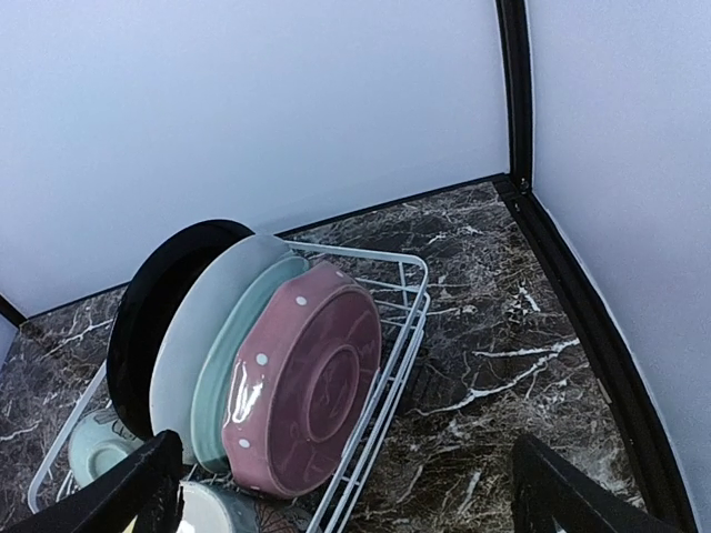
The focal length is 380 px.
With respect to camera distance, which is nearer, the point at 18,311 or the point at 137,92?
the point at 137,92

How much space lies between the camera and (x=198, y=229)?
293mm

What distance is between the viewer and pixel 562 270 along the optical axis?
0.428 metres

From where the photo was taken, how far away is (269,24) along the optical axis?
1.324 ft

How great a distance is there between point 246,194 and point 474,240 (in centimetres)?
35.3

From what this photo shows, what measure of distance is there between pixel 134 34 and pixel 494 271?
554 mm

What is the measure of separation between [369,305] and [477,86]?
0.378 meters

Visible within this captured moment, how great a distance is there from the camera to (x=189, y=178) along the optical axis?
55.2cm

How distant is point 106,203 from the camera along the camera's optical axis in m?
0.564

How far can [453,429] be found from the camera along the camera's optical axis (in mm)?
330

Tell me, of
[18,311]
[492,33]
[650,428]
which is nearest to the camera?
[650,428]

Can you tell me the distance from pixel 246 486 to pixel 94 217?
57.4 cm

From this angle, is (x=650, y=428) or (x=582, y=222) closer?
(x=650, y=428)

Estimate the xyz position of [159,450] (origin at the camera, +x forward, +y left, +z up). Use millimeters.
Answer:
(81, 47, -46)

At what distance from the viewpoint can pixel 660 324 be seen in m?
0.283

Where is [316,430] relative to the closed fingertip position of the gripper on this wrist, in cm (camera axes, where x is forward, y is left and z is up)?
(16.1, 2.1, -6.4)

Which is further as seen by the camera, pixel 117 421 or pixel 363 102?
pixel 363 102

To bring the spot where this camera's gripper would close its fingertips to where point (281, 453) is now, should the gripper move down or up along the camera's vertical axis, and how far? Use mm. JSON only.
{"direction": "down", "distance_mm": 68}

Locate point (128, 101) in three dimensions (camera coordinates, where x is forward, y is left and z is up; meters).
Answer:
(0.447, 0.309, 0.236)

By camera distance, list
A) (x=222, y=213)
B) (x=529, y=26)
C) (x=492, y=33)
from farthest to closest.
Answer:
1. (x=222, y=213)
2. (x=492, y=33)
3. (x=529, y=26)

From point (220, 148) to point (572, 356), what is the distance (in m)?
0.528

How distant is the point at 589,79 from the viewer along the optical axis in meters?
0.309

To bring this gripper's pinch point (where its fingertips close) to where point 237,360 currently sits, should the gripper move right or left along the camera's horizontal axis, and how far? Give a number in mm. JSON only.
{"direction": "left", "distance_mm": 63}

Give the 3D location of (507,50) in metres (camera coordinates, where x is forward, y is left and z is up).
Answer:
(0.428, -0.220, 0.295)

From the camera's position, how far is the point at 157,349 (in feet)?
0.868

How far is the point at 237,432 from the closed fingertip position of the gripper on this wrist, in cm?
13.6

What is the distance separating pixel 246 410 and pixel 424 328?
0.840 feet
